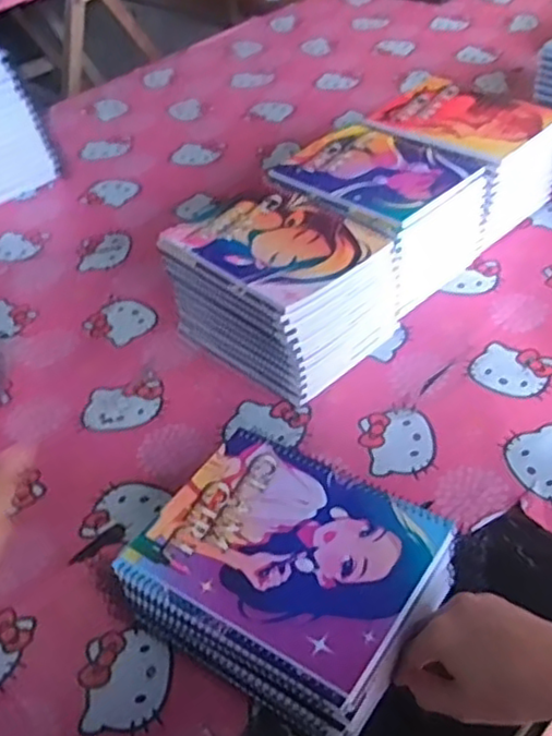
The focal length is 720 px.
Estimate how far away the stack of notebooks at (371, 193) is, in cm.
83.6
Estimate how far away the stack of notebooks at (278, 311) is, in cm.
75.7
